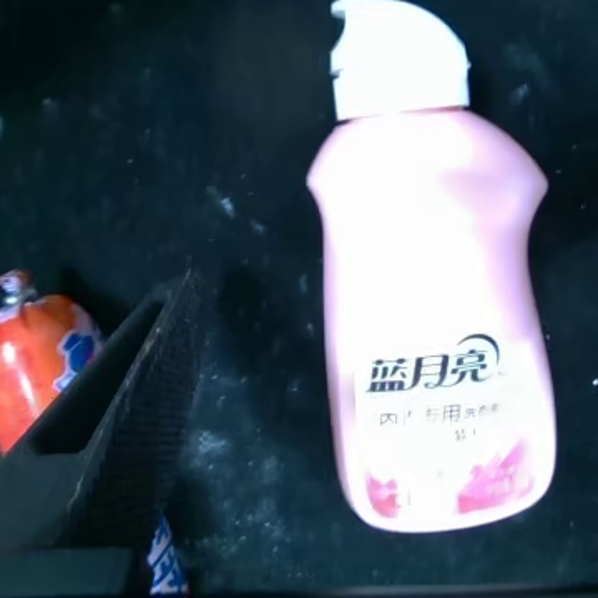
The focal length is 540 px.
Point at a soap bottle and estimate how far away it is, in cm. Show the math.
Position in the image: (422, 316)
Edge pixels: (324, 268), (526, 261)
Size in the image = √((526 - 324)² + (268 - 261)²) = 202 px
Real size ≈ 4.5 cm
Distance = focal length · real size / size in the image = 540 · 4.5 / 202 = 12.0 cm
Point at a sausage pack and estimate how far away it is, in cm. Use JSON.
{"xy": [25, 356], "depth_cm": 11.3}
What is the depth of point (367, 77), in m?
0.105
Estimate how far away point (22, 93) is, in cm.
12.2
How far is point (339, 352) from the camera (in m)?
0.118
